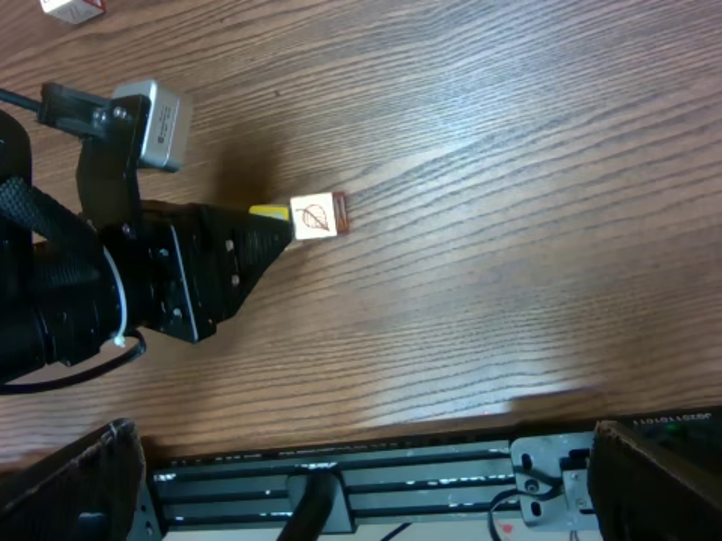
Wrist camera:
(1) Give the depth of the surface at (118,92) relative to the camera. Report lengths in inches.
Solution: 10 inches
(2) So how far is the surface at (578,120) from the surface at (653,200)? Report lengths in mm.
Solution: 69 millimeters
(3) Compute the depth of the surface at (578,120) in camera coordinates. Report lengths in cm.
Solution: 31 centimeters
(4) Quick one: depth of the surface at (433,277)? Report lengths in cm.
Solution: 35 centimeters
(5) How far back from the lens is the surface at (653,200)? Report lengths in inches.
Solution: 12 inches
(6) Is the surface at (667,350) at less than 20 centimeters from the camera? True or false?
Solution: false
